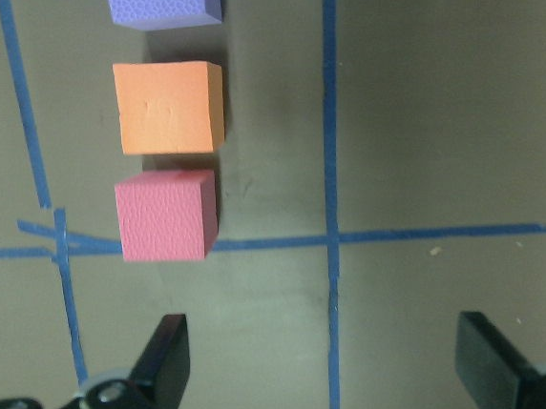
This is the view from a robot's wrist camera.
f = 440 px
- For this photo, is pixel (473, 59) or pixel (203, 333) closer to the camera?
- Pixel (473, 59)
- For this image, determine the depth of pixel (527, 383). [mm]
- About 102 mm
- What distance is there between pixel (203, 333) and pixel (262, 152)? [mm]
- About 171 mm
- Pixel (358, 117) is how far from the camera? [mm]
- About 343 mm
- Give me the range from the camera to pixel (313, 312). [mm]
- About 386 mm
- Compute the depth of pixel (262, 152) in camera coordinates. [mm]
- About 353 mm
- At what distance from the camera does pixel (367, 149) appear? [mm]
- About 349 mm
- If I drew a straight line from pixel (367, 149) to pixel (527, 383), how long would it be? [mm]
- About 263 mm
